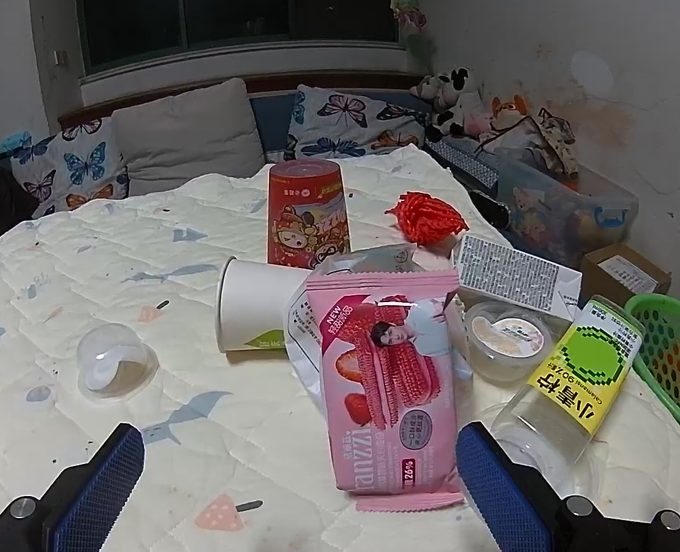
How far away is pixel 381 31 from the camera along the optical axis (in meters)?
2.213

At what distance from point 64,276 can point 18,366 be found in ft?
0.527

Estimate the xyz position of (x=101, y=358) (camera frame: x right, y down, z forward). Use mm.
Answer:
(-169, 56, 234)

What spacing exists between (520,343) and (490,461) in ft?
0.600

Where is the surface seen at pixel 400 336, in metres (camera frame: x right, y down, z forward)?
(0.029, 0.028, 0.181)

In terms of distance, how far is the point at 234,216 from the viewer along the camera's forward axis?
50.0 cm

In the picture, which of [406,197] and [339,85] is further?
[339,85]

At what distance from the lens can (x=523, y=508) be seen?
6.6cm

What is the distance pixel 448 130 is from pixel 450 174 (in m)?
1.159

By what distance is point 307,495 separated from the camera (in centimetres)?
18.7

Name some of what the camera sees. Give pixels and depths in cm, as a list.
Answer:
- yellow-green label [573, 380]: 18.5 cm
- pink snack wrapper [389, 387]: 18.1 cm
- red canister [308, 214]: 28.5 cm
- white paper cup [249, 315]: 25.1 cm

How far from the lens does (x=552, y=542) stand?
0.178 ft

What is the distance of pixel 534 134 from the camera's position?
3.917 ft

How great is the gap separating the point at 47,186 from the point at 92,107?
660 mm

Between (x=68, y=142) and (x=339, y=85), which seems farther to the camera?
(x=339, y=85)

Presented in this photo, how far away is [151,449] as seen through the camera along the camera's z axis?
0.204 m

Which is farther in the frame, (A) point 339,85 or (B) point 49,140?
(A) point 339,85

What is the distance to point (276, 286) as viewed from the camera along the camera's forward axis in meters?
0.261
